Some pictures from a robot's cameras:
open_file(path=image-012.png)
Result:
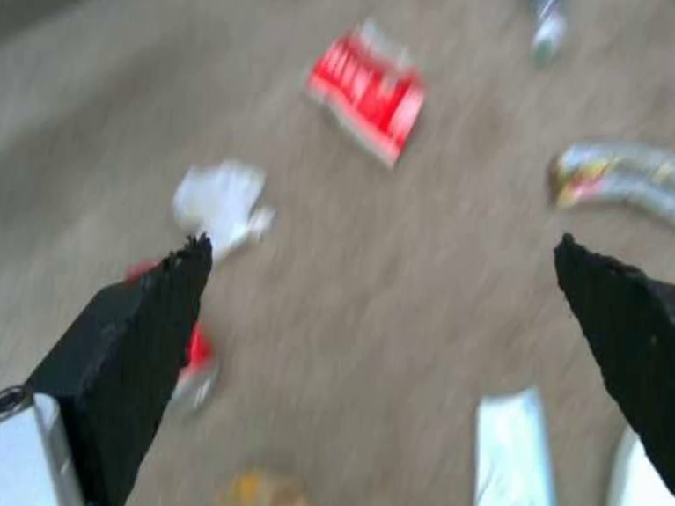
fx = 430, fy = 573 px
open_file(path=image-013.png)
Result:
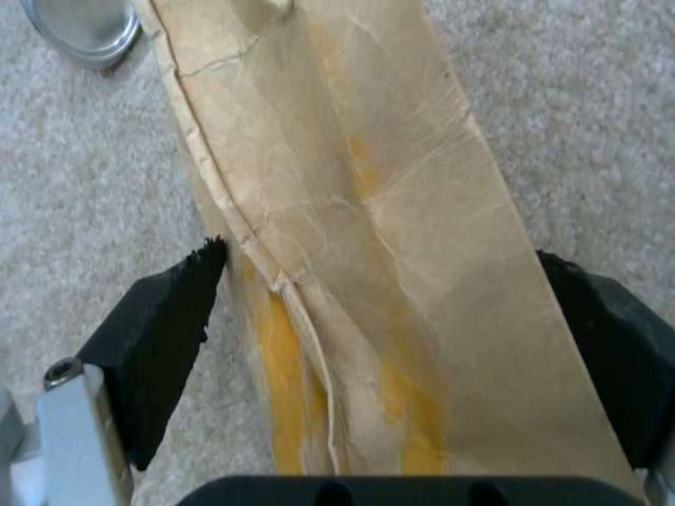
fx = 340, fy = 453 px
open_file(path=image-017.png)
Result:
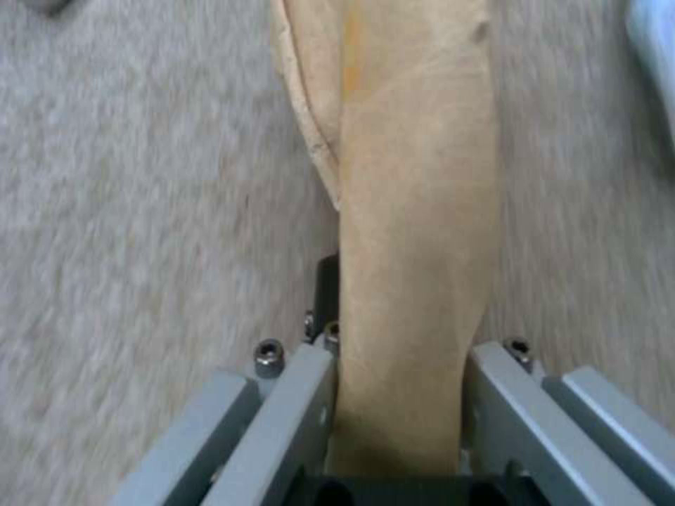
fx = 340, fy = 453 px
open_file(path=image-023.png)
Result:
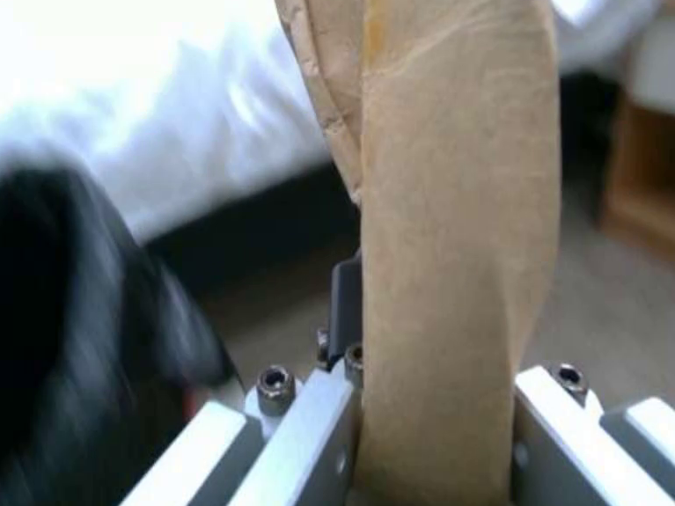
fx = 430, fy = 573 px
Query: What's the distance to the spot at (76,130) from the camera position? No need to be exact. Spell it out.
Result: Fifty-five centimetres
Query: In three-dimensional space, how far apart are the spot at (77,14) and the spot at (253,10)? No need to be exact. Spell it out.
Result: Twenty-two centimetres
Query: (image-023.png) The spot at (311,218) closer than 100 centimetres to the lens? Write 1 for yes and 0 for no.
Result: 1
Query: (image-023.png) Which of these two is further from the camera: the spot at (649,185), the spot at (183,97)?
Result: The spot at (649,185)
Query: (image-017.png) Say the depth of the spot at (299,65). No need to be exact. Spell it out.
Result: Eleven centimetres
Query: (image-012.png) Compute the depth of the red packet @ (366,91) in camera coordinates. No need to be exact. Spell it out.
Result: Fifty-one centimetres
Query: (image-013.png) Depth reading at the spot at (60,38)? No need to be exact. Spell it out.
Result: Eighteen centimetres
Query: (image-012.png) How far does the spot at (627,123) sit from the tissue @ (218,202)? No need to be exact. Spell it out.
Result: Forty-seven centimetres
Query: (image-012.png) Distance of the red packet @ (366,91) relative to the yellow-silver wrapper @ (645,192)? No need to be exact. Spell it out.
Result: Thirty-two centimetres
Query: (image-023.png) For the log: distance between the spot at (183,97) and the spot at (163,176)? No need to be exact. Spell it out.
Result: Nine centimetres
